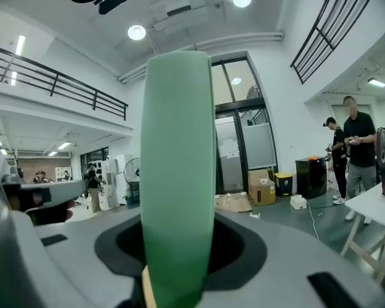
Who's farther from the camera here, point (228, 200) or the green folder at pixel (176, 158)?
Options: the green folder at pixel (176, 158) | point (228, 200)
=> point (228, 200)
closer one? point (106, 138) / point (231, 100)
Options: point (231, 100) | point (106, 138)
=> point (231, 100)
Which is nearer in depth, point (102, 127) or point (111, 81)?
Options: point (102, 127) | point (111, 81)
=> point (102, 127)
